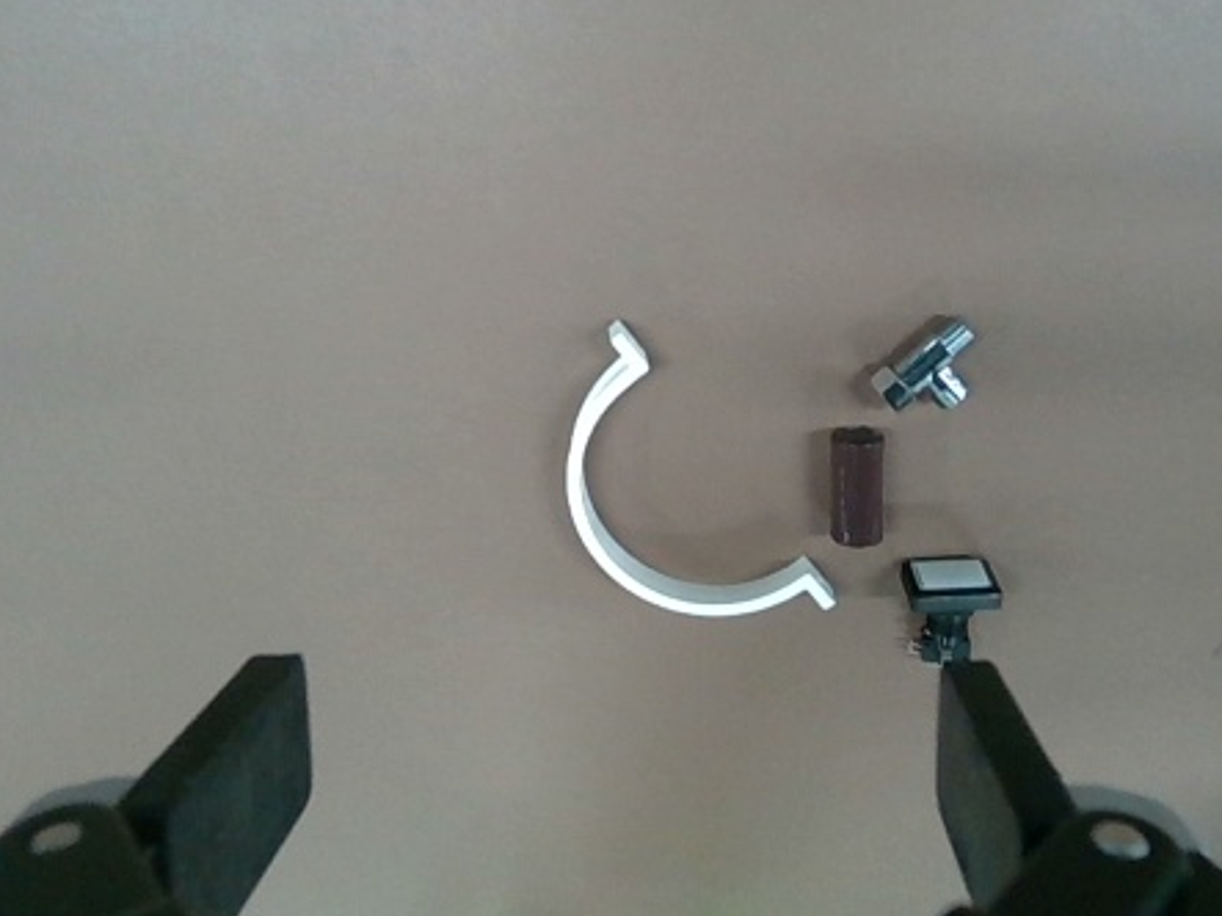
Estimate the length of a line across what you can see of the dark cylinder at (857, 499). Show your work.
Actual size ≈ 6.6 cm
Edges: (857, 426), (857, 544)
Size in pixels = 544 - 426 = 118 px
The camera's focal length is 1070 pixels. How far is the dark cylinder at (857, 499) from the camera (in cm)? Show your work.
Distance = focal length × actual size / size in pixels = 1070 × 6.6 / 118 = 59.8 cm
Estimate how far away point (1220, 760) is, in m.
0.66
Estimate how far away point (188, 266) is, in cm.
56.5
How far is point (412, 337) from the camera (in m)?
0.58
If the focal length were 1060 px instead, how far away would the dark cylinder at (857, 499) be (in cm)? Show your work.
Distance = focal length × actual size / size in pixels = 1060 × 6.6 / 118 = 59.3 cm
